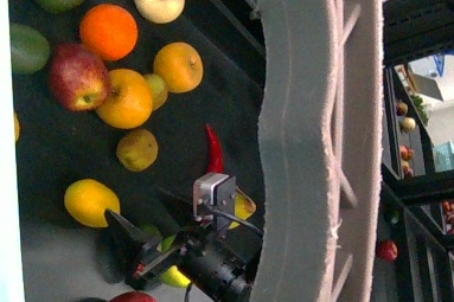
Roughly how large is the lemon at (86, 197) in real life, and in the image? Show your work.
True size ~ 6.1 cm
Opposite edges: (72, 183), (107, 218)
Size in pixels = sqrt((107 - 72)**2 + (218 - 183)**2) = 49 px
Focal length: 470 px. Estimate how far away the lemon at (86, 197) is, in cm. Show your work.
Distance = focal length * true size / size in pixels = 470 * 6.1 / 49 = 58.5 cm
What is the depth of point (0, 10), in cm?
21.6
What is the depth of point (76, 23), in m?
0.66
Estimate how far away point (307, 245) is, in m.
0.07
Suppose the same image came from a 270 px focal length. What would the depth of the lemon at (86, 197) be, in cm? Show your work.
Distance = focal length * true size / size in pixels = 270 * 6.1 / 49 = 33.6 cm
